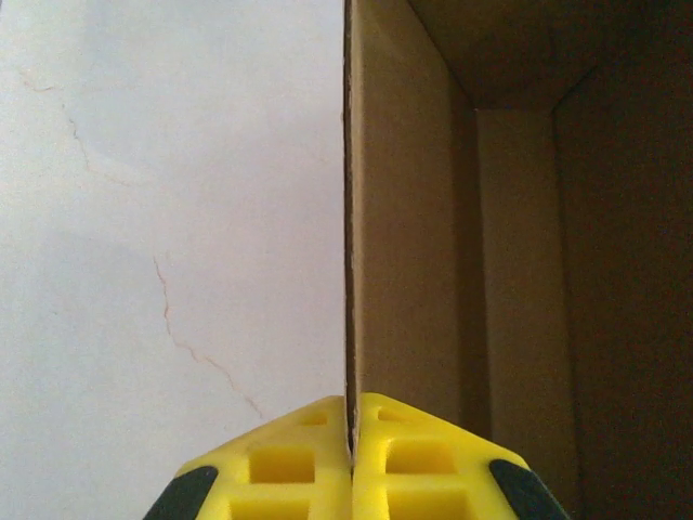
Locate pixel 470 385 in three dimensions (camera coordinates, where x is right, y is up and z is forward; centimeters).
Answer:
(6.3, -6.4, 21.7)

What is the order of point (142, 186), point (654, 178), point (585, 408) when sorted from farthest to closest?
point (142, 186), point (585, 408), point (654, 178)

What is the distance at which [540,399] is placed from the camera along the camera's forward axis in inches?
9.18

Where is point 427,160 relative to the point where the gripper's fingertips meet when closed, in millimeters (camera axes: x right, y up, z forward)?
(34, 79, 96)

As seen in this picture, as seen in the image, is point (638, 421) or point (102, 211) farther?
point (102, 211)

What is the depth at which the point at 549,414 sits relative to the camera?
0.23 meters

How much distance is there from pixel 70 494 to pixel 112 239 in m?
0.19

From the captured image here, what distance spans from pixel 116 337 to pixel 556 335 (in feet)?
1.02

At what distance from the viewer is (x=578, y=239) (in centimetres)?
22.1

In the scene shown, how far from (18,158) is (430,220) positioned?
40.0cm

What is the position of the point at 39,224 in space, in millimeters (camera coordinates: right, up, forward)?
(-268, 30, 368)

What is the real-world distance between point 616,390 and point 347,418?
0.17 metres

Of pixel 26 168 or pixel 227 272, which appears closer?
pixel 227 272

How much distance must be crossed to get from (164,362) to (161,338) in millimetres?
18

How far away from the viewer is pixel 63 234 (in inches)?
14.16

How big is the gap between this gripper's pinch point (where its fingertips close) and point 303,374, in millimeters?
203

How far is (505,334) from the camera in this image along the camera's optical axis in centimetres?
23.8

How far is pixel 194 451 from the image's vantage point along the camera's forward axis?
0.30 metres

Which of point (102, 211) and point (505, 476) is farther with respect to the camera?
point (102, 211)

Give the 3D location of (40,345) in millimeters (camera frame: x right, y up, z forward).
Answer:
(-250, -70, 344)

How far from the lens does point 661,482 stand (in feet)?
0.56

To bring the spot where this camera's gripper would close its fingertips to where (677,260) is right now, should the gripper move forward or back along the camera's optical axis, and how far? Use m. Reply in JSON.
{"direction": "forward", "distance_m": 0.065}

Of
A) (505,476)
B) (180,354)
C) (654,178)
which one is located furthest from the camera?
(180,354)

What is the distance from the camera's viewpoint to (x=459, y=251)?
21.6 cm

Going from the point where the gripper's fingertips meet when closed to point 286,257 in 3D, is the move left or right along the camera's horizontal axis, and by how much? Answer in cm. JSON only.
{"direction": "left", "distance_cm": 4.5}

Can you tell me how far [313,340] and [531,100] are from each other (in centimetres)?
19.9

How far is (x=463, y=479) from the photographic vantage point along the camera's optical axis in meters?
0.06
